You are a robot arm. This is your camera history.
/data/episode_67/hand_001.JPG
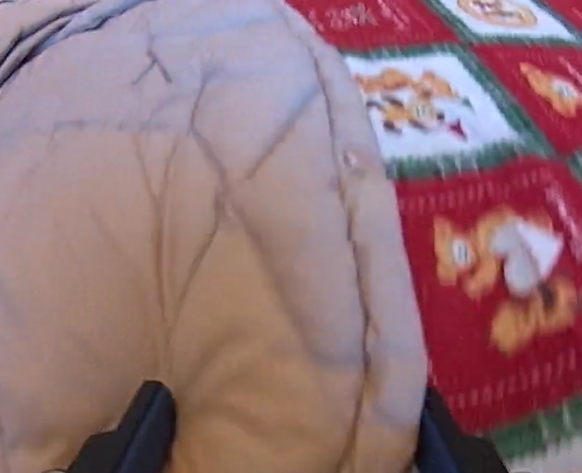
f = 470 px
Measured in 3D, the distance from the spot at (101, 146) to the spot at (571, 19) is 29.5 centimetres.
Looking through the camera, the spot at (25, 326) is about 11.6 centimetres away.
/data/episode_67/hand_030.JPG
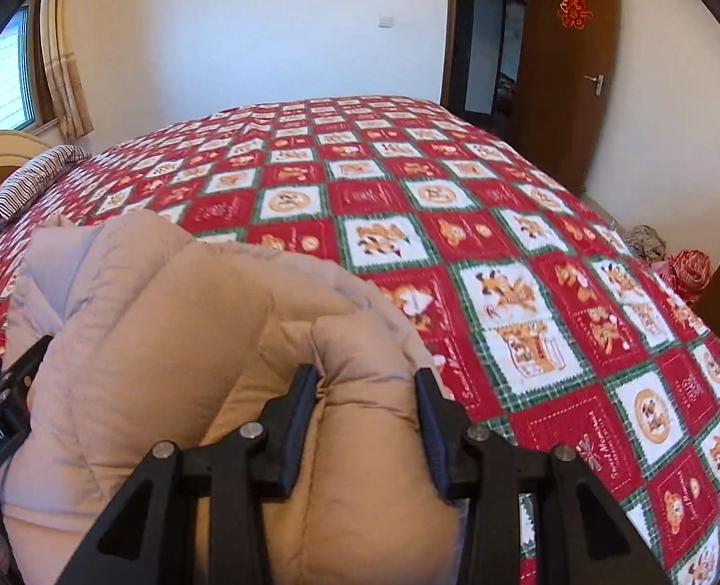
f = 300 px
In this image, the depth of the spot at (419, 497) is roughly 6.8 centimetres.
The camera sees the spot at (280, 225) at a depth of 32.4 centimetres.
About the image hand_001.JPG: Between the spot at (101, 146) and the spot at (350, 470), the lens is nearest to the spot at (350, 470).
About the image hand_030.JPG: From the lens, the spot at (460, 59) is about 268.9 centimetres away.
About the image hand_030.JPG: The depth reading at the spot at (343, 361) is 10.3 centimetres.
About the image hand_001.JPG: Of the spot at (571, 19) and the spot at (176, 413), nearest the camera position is the spot at (176, 413).
